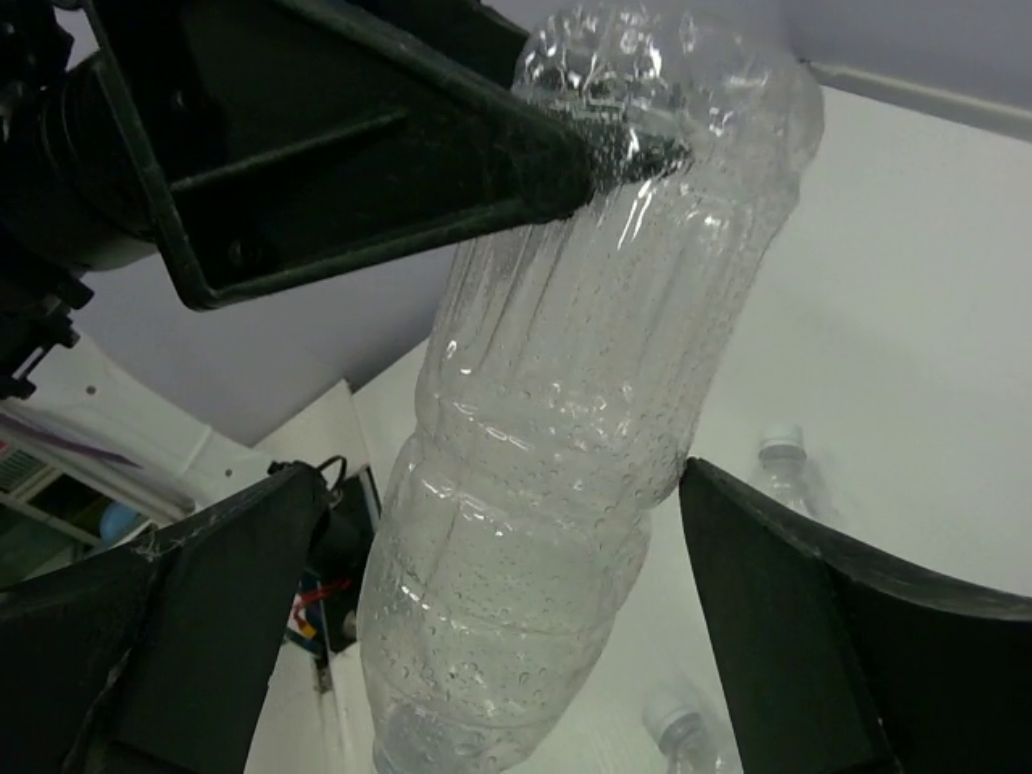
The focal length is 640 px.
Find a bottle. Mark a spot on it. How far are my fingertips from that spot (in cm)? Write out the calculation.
Where the fingertips would meet: pixel (496, 474), depth ≈ 14.9 cm
Bottle: pixel (565, 436), depth ≈ 12.9 cm
Forward = object depth - fingertip depth = 12.9 - 14.9 = -2.0 cm
Right of the fingertips ≈ 1.4 cm
Down from the fingertips ≈ -1.0 cm
Straight-line distance = √(forward² + right² + down²) = √((-2.0)² + 1.4² + (-1.0)²) = 2.6 cm
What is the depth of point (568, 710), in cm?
45.6
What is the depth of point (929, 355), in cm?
48.6
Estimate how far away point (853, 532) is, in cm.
43.7
